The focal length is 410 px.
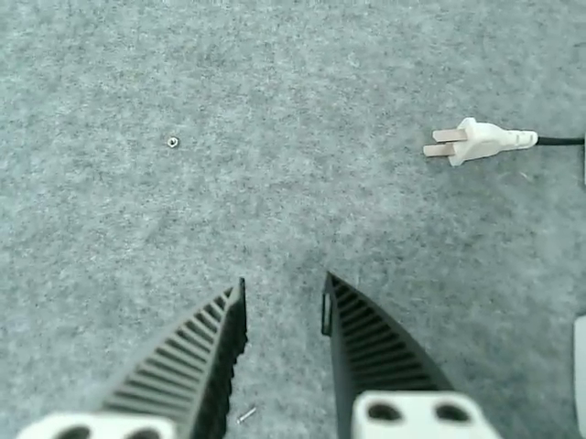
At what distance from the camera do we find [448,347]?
0.179 meters

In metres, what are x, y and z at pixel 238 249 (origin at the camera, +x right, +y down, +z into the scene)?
(-0.025, 0.014, 0.195)

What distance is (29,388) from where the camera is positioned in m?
0.179

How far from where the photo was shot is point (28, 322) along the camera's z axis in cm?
18.8

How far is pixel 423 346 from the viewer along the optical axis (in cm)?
18.0

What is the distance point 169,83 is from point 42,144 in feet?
0.239

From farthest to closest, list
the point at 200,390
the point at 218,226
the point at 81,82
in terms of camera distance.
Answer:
the point at 81,82, the point at 218,226, the point at 200,390

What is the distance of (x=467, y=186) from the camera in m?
0.201

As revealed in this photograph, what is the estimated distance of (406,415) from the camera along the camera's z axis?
72 mm

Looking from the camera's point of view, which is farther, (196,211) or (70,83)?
(70,83)

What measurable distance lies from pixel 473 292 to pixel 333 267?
63 mm

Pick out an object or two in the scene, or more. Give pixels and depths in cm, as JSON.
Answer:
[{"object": "plug", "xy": [476, 141], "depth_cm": 18.6}]

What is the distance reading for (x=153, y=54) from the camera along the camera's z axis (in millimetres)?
231

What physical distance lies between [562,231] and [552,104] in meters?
0.069

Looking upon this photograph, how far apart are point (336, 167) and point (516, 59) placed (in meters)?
0.116

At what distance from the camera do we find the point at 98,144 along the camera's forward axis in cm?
21.5

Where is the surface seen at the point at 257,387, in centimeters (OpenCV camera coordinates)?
(-1.4, 7.1, 17.7)

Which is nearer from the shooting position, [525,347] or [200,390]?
[200,390]
